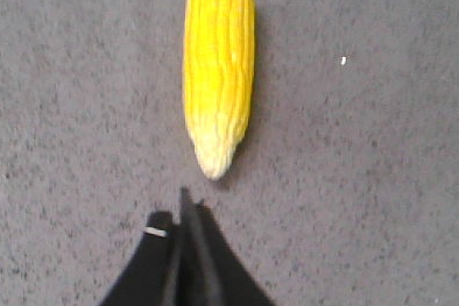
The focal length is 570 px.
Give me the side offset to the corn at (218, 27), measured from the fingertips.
1.0 inches right
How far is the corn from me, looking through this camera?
~15.3 inches
